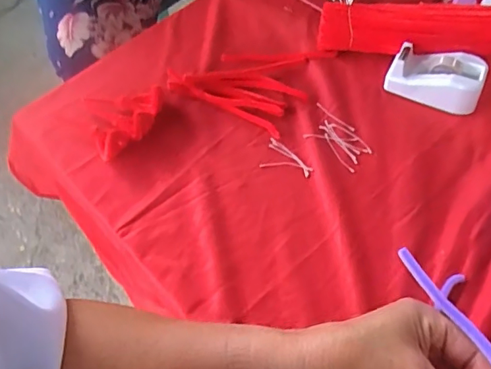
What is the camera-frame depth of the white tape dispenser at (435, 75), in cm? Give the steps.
Opposite edges: (391, 62), (482, 92)
Actual span across the line of sight ≈ 10.4 cm
Span in pixels = √((482 − 391)² + (92 − 62)²) = 96 px
Focal length ≈ 490 px
Depth = focal length × actual span / span in pixels = 490 × 10.4 / 96 = 53.1 cm
